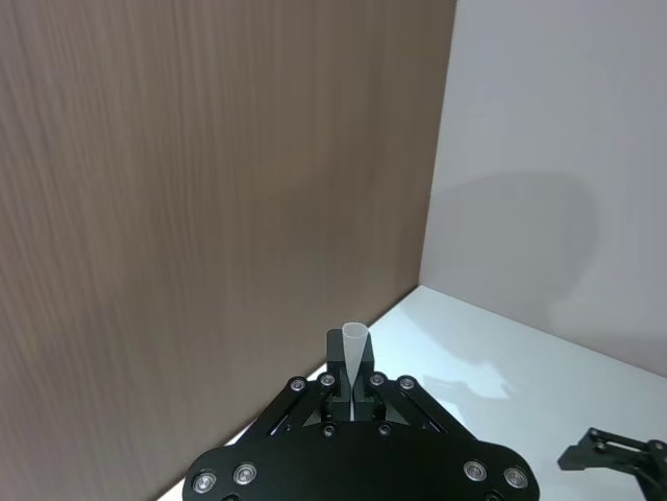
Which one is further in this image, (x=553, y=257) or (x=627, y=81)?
(x=553, y=257)

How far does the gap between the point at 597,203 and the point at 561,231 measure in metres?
0.065

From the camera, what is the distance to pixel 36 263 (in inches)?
10.47

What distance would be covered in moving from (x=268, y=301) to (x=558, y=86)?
0.484 meters

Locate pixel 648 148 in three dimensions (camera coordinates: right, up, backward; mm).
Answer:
(406, 133, -521)

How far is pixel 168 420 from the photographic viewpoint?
40.0 cm

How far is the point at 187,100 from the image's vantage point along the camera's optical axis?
1.039ft

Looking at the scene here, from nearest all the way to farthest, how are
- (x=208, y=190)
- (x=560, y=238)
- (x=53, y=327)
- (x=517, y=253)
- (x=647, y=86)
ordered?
(x=53, y=327)
(x=208, y=190)
(x=647, y=86)
(x=560, y=238)
(x=517, y=253)

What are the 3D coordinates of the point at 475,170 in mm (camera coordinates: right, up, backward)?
(234, 134, -670)

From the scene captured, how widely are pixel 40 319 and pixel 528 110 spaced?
62.9cm

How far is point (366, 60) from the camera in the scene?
0.476 metres

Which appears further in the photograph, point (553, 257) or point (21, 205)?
point (553, 257)

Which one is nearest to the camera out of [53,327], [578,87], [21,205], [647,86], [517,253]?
[21,205]

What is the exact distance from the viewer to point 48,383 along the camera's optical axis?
294mm

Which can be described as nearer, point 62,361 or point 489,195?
point 62,361

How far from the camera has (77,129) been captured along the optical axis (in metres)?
0.262

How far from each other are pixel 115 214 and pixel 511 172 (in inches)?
22.12

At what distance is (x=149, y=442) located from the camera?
1.276 feet

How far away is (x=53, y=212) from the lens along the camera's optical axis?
265 millimetres

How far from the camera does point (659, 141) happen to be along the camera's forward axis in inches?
20.15

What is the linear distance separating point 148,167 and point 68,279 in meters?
0.098

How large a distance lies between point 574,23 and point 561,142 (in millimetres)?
150

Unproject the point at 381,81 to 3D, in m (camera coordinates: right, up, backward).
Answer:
(0.062, 0.215, -0.515)
